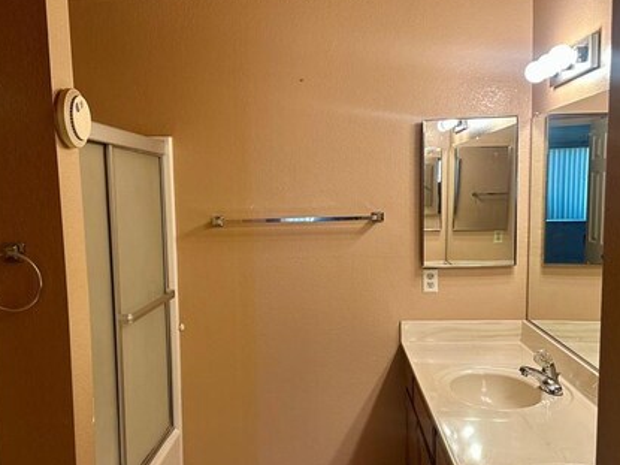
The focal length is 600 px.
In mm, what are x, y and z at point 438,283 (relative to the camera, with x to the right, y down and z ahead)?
(593, 241, 2849)

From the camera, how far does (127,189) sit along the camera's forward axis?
2365mm

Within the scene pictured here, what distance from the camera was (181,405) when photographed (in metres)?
2.92

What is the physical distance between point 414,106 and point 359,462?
5.65ft

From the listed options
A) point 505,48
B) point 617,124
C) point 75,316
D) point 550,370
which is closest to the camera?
point 617,124

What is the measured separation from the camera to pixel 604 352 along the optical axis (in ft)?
2.04

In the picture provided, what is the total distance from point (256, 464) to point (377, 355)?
83cm

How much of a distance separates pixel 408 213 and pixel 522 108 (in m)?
0.66

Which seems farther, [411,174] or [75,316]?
[411,174]

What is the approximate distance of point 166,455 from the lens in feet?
8.83

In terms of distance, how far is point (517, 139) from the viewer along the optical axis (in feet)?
9.10

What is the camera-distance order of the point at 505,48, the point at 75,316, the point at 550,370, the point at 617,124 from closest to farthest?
the point at 617,124 < the point at 75,316 < the point at 550,370 < the point at 505,48

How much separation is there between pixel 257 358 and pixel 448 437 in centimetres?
132

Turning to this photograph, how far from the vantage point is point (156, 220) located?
8.91 feet

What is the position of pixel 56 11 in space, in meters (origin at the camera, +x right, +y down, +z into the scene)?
(-0.67, -0.58, 1.56)

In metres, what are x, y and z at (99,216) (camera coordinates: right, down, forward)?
(-0.76, -0.06, 2.09)

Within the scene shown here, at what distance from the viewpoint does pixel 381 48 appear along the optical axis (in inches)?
110

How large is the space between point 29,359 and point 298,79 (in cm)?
177

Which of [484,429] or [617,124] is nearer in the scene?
[617,124]

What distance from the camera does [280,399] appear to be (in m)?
2.92

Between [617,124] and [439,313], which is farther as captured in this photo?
[439,313]

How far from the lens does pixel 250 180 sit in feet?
9.30

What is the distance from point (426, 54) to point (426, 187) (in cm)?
59
